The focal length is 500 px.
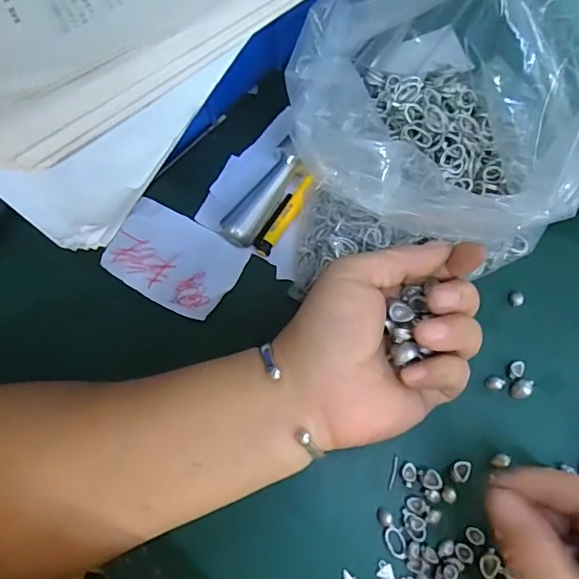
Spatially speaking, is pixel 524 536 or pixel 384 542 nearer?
pixel 524 536

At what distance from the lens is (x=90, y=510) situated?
209 millimetres

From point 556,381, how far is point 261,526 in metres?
0.18

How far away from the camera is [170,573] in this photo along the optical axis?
26.1 cm

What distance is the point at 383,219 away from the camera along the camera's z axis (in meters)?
0.28

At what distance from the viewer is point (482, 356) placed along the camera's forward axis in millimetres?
287

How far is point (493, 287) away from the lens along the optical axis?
296 mm

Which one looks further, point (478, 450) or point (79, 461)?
point (478, 450)

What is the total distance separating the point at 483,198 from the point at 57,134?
8.54 inches

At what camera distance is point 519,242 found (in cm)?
28.7

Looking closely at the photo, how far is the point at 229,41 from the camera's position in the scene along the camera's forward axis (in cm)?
20.6

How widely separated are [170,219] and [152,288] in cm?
4.3

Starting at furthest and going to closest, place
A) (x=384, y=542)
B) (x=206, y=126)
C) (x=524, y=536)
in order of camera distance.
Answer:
(x=206, y=126), (x=384, y=542), (x=524, y=536)

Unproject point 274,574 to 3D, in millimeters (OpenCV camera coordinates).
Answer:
(-8, 151, 263)

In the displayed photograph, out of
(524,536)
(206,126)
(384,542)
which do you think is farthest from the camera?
(206,126)

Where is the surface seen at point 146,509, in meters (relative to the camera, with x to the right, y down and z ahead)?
(-0.063, 0.097, 0.219)

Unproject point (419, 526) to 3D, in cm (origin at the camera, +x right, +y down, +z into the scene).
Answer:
(7.0, 12.7, 26.6)

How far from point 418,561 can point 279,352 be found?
141 mm

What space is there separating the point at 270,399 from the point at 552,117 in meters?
0.21

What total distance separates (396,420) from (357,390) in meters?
0.03

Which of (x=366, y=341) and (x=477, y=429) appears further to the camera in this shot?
(x=477, y=429)

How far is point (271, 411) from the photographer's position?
21.4 cm

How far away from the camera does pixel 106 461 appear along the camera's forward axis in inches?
8.34
